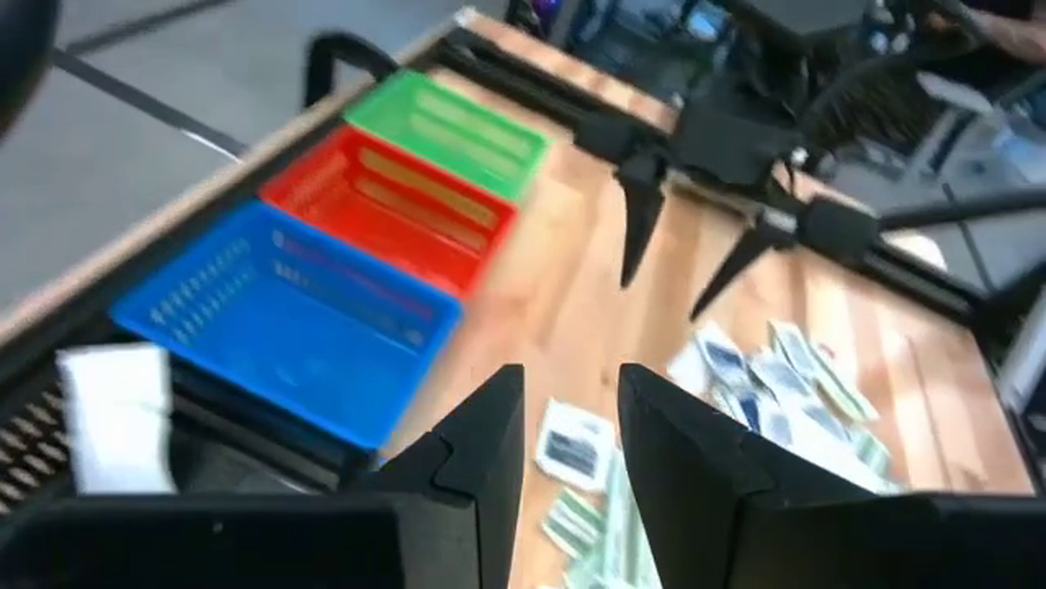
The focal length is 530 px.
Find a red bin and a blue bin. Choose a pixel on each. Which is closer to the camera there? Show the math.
Red bin: at (365, 190), depth ~ 44.2 cm
Blue bin: at (278, 308), depth ~ 35.7 cm
Depths: 35.7 < 44.2
Closer: blue bin
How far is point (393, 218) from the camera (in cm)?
44.2
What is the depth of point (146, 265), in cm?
33.1
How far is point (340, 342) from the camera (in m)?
0.357
